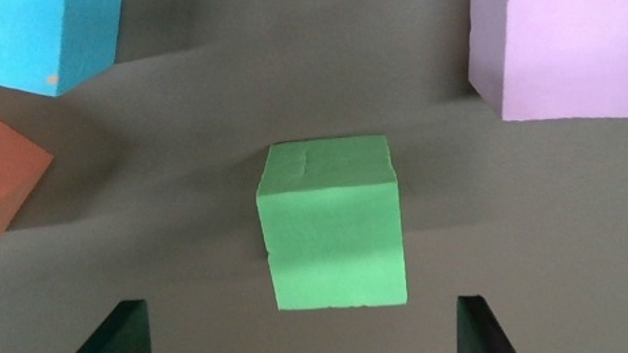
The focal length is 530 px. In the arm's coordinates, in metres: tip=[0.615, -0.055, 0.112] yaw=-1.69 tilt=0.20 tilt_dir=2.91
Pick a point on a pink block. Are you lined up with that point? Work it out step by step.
Pink block: pixel (566, 23)
Where the gripper would land: (314, 211)
Error right in the picture ≈ 0.096 m
Error up in the picture ≈ 0.078 m
Picture right, in the arm's axes = (cos(yaw), sin(yaw)) = (cos(-1.69), sin(-1.69)) = (-0.119, -0.993)
Picture up, in the arm's axes = (-sin(yaw), cos(yaw)) = (0.993, -0.119)
Move = error right × picture right + error up × picture up = 0.096 × (-0.119, -0.993) + 0.078 × (0.993, -0.119) = (0.066, -0.105) m
New position = tip + move = (0.615, -0.055) + (0.066, -0.105) = (0.681, -0.160) m
Length of the move = √(0.066² + (-0.105)²) = 0.124 m
Lined up (within 0.02 m)? 0.124 ≥ 0.02, so no
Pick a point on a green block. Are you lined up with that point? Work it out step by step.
Green block: pixel (328, 192)
Where the gripper would land: (314, 211)
Error right in the picture ≈ 0.006 m
Error up in the picture ≈ 0.009 m
Picture right, in the arm's axes = (cos(yaw), sin(yaw)) = (cos(-1.69), sin(-1.69)) = (-0.119, -0.993)
Picture up, in the arm's axes = (-sin(yaw), cos(yaw)) = (0.993, -0.119)
Move = error right × picture right + error up × picture up = 0.006 × (-0.119, -0.993) + 0.009 × (0.993, -0.119) = (0.008, -0.007) m
New position = tip + move = (0.615, -0.055) + (0.008, -0.007) = (0.623, -0.062) m
Length of the move = √(0.008² + (-0.007)²) = 0.011 m
Lined up (within 0.02 m)? 0.011 < 0.02, so yes
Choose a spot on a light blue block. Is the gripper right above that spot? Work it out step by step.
Light blue block: pixel (12, 3)
Where the gripper would land: (314, 211)
Error right in the picture ≈ -0.109 m
Error up in the picture ≈ 0.089 m
Picture right, in the arm's axes = (cos(yaw), sin(yaw)) = (cos(-1.69), sin(-1.69)) = (-0.119, -0.993)
Picture up, in the arm's axes = (-sin(yaw), cos(yaw)) = (0.993, -0.119)
Move = error right × picture right + error up × picture up = -0.109 × (-0.119, -0.993) + 0.089 × (0.993, -0.119) = (0.101, 0.098) m
New position = tip + move = (0.615, -0.055) + (0.101, 0.098) = (0.716, 0.043) m
Length of the move = √(0.101² + 0.098²) = 0.141 m
Lined up (within 0.02 m)? 0.141 ≥ 0.02, so no
